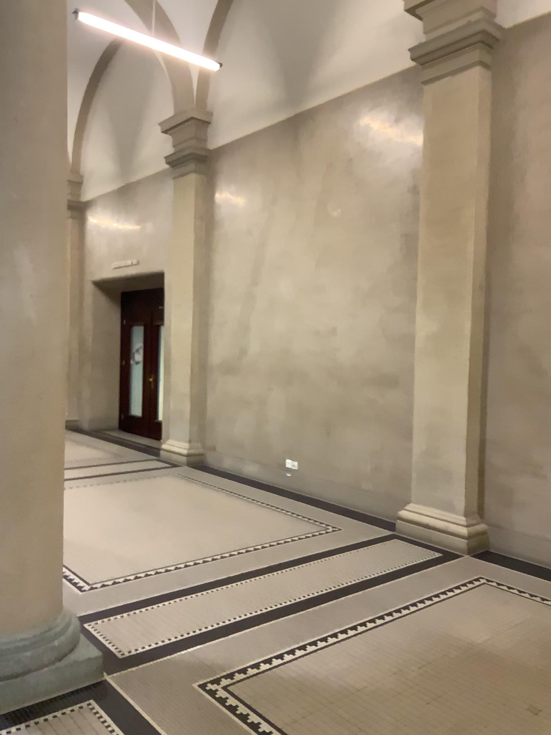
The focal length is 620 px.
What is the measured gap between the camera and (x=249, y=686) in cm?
291

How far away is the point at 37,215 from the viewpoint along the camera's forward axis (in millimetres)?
2789

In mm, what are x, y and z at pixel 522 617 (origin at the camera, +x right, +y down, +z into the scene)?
(1509, 1568, 3754)

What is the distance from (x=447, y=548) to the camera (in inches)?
197

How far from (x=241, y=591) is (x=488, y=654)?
5.03 feet

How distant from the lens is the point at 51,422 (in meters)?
2.89

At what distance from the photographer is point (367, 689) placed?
2.91m

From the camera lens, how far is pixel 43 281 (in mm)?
2820

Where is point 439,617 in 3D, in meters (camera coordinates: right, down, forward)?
(0.99, 1.54, 3.70)

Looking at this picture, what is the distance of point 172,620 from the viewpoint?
355 centimetres

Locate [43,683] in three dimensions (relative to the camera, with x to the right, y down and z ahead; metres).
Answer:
(-1.05, 1.46, 2.79)

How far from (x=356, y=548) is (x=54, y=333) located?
314 centimetres

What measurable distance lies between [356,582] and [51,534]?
2.16 meters

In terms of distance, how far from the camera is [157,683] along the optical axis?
2912 mm

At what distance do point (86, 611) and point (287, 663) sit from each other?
1278 millimetres

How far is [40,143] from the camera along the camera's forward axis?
2791 mm
